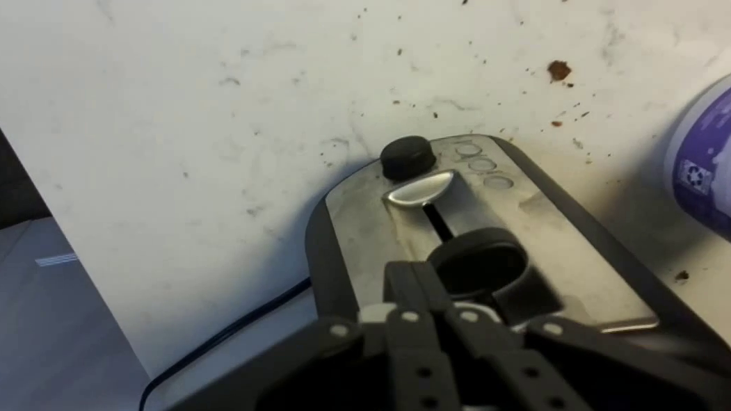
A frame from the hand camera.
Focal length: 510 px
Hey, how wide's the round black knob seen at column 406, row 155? Around 0.027 m
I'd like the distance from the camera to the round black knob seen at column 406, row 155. Around 0.263 m
